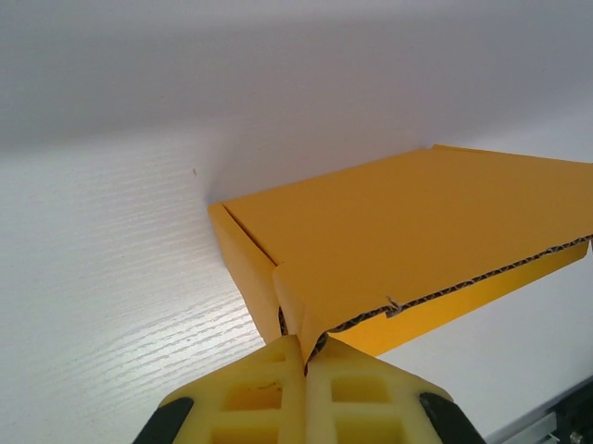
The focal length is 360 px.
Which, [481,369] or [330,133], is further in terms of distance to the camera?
[481,369]

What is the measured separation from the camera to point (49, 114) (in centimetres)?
16.4

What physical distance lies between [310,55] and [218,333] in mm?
169

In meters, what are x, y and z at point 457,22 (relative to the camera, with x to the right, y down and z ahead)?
(0.108, -0.132, 0.238)

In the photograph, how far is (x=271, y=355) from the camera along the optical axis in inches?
3.14

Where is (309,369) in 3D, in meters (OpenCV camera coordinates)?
(0.003, 0.030, 0.073)

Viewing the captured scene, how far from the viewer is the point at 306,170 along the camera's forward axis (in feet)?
0.708

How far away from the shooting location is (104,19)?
166mm

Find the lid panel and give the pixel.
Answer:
(408, 231)

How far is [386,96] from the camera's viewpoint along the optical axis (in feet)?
0.747

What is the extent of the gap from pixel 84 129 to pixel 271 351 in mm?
149

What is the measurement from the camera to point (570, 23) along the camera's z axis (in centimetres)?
27.6

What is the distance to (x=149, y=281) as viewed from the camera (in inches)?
7.59

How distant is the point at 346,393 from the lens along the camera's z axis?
72mm

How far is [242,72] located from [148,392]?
18.4 cm

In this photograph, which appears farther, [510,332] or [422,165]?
[510,332]

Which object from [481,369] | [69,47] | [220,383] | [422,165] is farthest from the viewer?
[481,369]
